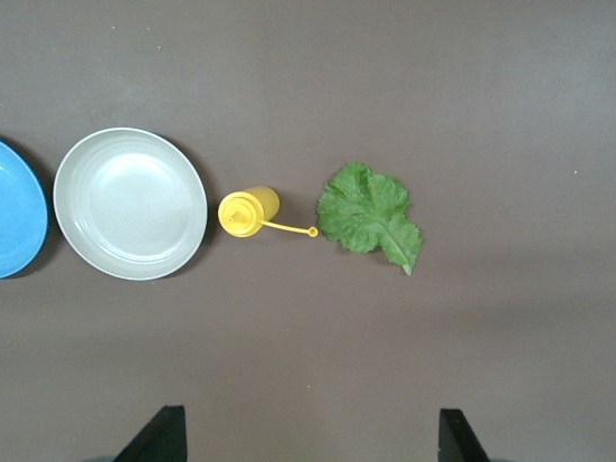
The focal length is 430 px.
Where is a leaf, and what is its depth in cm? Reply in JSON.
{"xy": [362, 204], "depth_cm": 57.8}
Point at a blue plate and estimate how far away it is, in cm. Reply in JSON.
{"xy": [15, 204], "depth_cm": 56.0}
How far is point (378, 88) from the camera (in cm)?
55.5
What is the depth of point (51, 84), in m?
0.55
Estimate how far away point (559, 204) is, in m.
0.60
